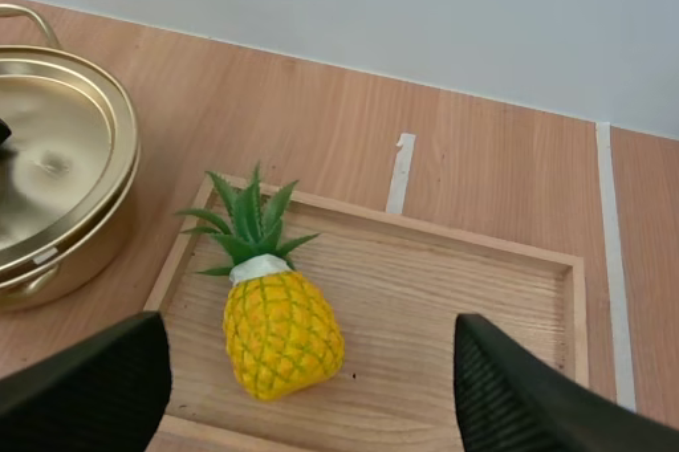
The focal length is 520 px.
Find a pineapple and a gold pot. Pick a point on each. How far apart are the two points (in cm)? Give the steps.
Pineapple: at (284, 345), depth ≈ 25.2 cm
Gold pot: at (37, 218), depth ≈ 26.8 cm
Gap in the image plane ≈ 14.6 cm
Depth gap = 26.8 − 25.2 = 1.6 cm
Straight-line distance = √(gap in the image plane² + depth gap²) = √(14.6² + 1.6²) = 14.7 cm
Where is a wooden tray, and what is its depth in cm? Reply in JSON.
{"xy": [397, 277], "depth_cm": 33.9}
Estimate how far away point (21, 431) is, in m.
0.069
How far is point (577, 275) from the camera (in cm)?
33.6
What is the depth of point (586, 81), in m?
0.415
